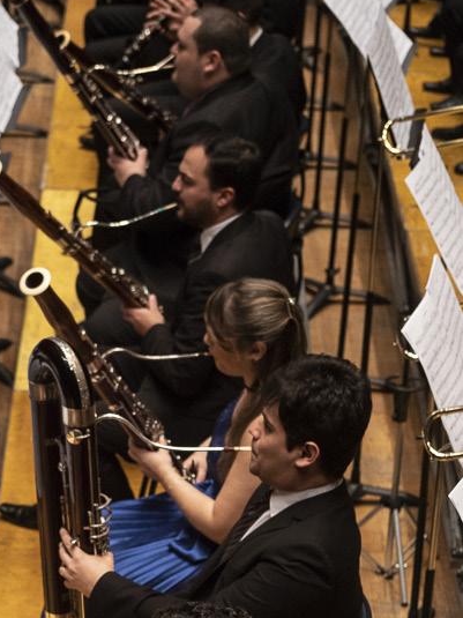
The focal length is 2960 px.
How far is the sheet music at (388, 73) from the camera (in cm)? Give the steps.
Endpoints: (374, 19), (409, 146)
True span ≈ 33.9 cm
Span in pixels = √((409 − 374)² + (146 − 19)²) = 132 px
Distance from the camera = focal length × true span ÷ span in pixels = 2960 × 33.9 ÷ 132 = 760.2 cm
